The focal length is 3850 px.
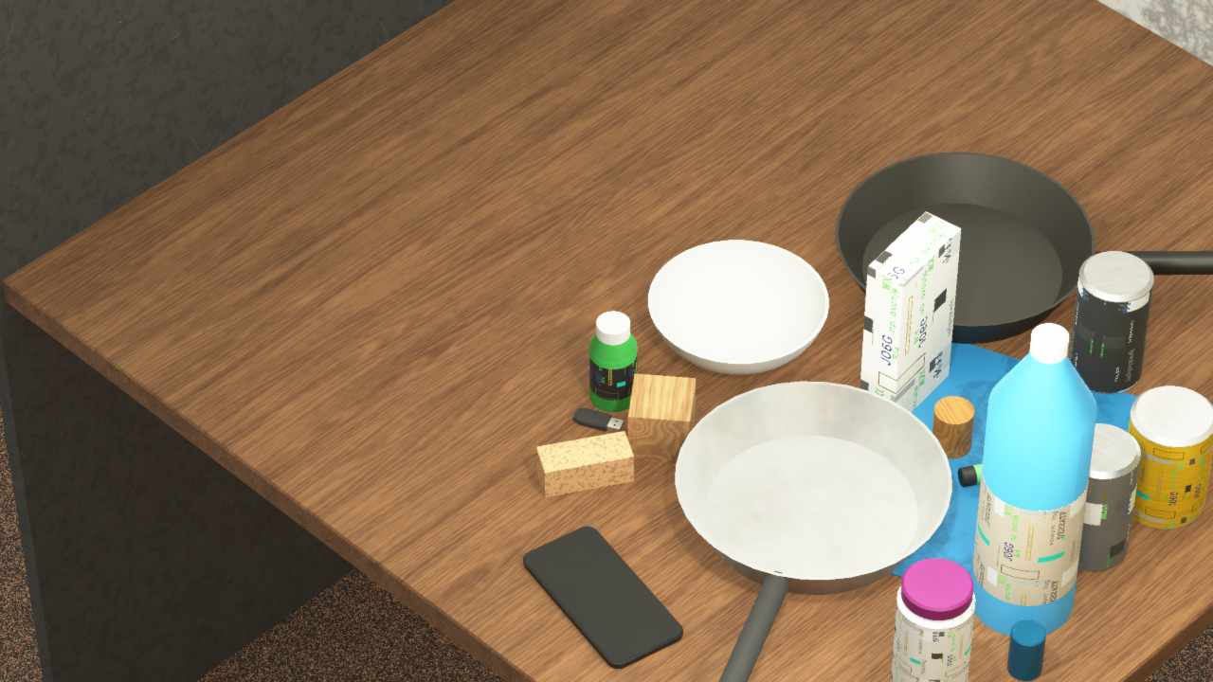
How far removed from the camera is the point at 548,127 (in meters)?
3.74

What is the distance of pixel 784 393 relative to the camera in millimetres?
3416

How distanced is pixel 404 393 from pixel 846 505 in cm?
41.8

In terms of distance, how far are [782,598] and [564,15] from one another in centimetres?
85.2

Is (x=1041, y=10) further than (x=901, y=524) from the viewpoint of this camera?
Yes

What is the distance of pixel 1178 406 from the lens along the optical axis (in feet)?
10.84

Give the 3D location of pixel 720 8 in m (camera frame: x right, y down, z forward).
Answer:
(0.115, -0.334, 3.871)

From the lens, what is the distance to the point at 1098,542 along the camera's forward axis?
129.21 inches

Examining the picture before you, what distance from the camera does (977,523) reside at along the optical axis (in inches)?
126.87

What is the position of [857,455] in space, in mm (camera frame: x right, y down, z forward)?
(222, 101, 3409)

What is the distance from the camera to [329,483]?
3391 millimetres

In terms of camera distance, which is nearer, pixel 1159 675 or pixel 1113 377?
pixel 1113 377

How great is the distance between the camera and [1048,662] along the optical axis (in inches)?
127.50

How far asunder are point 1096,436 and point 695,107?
674mm

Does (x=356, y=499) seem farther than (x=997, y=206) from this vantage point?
No

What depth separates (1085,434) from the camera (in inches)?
122.40

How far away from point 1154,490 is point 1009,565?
187 millimetres

